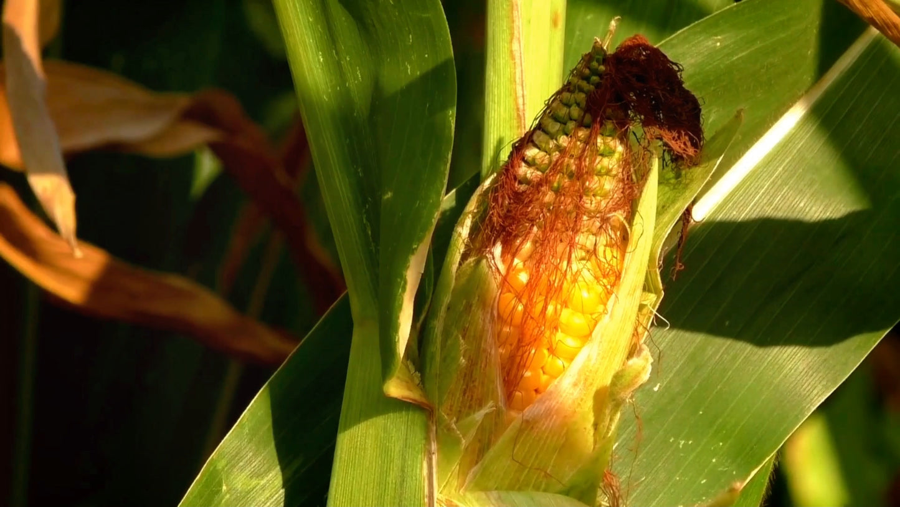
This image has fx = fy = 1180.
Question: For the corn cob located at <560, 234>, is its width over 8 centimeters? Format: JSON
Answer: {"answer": false}

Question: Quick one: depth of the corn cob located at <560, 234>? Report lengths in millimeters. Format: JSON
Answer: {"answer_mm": 437}

